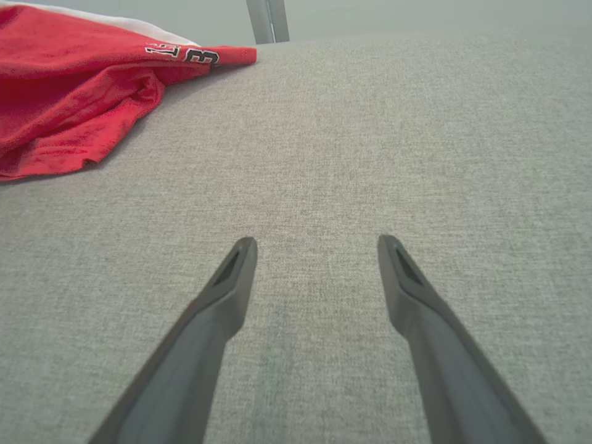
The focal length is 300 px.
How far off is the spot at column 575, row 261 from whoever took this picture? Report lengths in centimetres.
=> 12.0 centimetres
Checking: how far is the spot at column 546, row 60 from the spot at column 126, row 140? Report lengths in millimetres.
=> 325 millimetres
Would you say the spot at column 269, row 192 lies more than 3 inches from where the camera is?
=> yes
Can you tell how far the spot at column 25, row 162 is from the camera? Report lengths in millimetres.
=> 197 millimetres
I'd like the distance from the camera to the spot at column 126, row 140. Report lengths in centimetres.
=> 21.1 centimetres
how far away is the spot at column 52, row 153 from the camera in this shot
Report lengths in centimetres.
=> 19.8 centimetres
